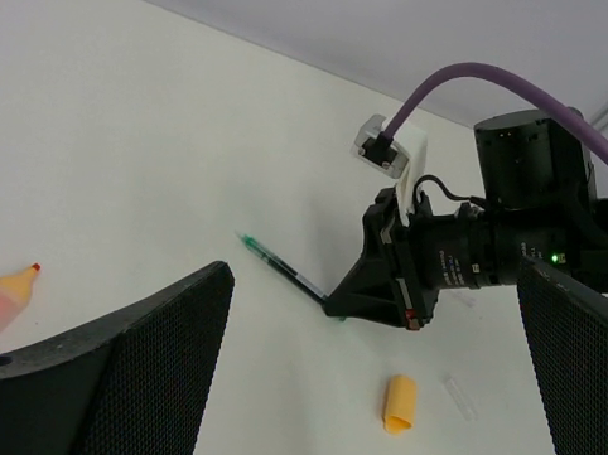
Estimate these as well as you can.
A list of the two items meant to run from left to right was accidentally written right to left. Which item heads that mistaken list, the orange-ended pen at x=3, y=300 or the green pen at x=251, y=243? Answer: the green pen
If the green pen at x=251, y=243 were pushed sideways until it fit snugly against the orange-ended pen at x=3, y=300, which way would it travel in the photo, right or left? Answer: left
